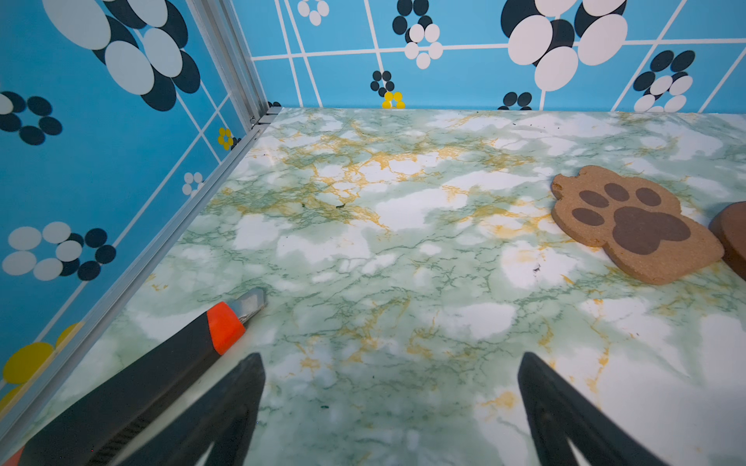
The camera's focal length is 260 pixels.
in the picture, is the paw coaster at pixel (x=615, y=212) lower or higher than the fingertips higher
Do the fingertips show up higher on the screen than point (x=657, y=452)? yes
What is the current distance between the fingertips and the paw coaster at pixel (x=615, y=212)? 249 millimetres
